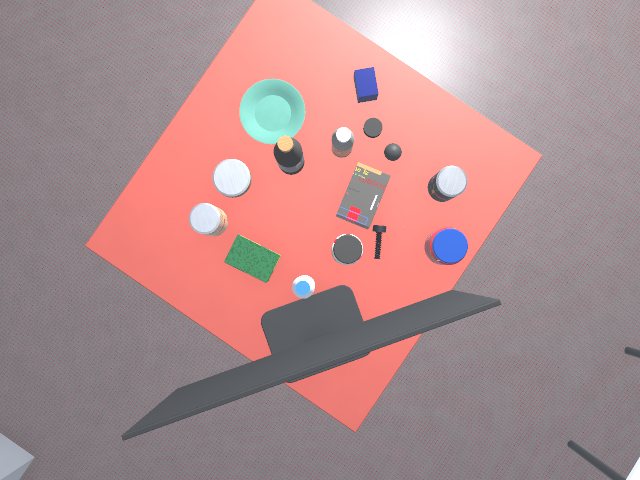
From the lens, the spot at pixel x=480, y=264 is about 2.30 m away.
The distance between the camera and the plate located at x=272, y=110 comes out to 1.50 m.
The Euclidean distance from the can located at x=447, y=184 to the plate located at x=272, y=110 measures 0.44 m.
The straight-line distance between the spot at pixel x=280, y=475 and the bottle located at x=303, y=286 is 1.16 m.
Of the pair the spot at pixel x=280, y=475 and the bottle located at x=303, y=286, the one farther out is the spot at pixel x=280, y=475.
